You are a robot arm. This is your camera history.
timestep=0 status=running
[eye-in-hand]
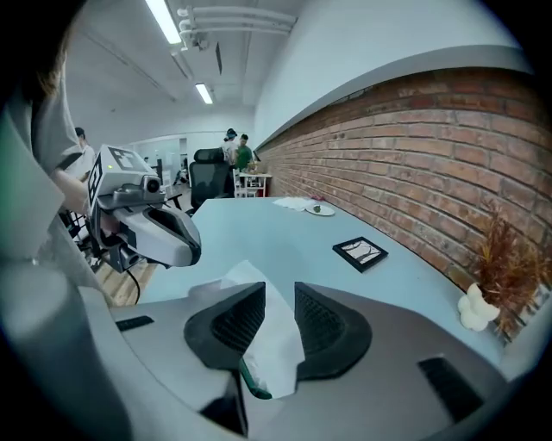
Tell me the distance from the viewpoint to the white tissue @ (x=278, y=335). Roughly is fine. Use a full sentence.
Looking through the camera, the white tissue @ (x=278, y=335) is about 154 millimeters away.
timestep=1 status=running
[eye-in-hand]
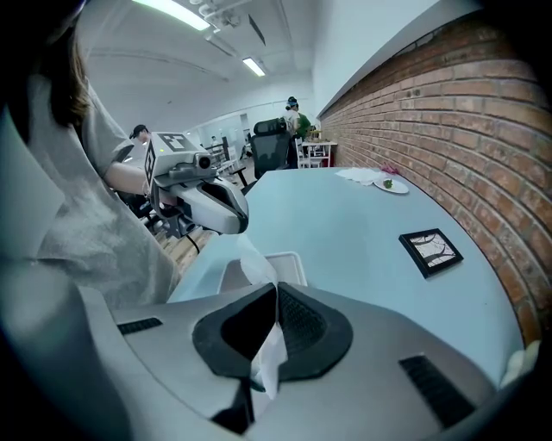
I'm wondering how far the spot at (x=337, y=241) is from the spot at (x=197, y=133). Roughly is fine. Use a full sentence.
The actual distance between the spot at (x=197, y=133) and the spot at (x=337, y=241) is close to 6470 millimeters.
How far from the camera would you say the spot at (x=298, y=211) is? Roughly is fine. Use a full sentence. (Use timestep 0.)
The z-distance from the camera to the spot at (x=298, y=211) is 660 millimeters.
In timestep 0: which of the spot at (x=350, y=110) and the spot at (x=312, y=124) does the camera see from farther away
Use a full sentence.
From the camera's viewpoint, the farther of the spot at (x=350, y=110) and the spot at (x=312, y=124) is the spot at (x=312, y=124).
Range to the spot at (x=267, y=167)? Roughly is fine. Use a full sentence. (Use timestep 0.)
The camera is separated from the spot at (x=267, y=167) by 2735 millimeters.
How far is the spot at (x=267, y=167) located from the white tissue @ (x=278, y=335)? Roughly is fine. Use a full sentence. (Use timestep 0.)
The estimated distance from the white tissue @ (x=278, y=335) to the spot at (x=267, y=167) is 2909 millimeters.
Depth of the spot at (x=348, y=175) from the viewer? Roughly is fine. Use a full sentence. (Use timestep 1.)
The spot at (x=348, y=175) is at a depth of 589 millimeters.
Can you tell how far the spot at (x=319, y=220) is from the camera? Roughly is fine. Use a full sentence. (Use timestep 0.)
The estimated depth of the spot at (x=319, y=220) from the camera is 571 millimeters.
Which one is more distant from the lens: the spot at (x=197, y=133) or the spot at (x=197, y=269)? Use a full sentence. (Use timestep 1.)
Of the pair the spot at (x=197, y=133) and the spot at (x=197, y=269), the one farther out is the spot at (x=197, y=133).
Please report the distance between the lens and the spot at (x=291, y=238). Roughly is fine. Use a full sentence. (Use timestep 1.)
From the lens, the spot at (x=291, y=238) is about 307 millimeters away.
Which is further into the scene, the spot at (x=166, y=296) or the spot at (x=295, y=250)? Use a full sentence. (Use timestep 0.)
Of the spot at (x=166, y=296) and the spot at (x=295, y=250), the more remote from the camera is the spot at (x=295, y=250).
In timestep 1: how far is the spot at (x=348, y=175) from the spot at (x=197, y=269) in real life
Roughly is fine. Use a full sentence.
The segment joining the spot at (x=197, y=269) and the spot at (x=348, y=175) has a length of 715 millimeters.
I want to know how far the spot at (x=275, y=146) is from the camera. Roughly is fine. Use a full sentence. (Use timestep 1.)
Seen from the camera, the spot at (x=275, y=146) lies at a depth of 1377 millimeters.
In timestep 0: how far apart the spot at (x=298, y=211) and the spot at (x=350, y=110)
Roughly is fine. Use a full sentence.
The segment joining the spot at (x=298, y=211) and the spot at (x=350, y=110) has a length of 665 millimeters.
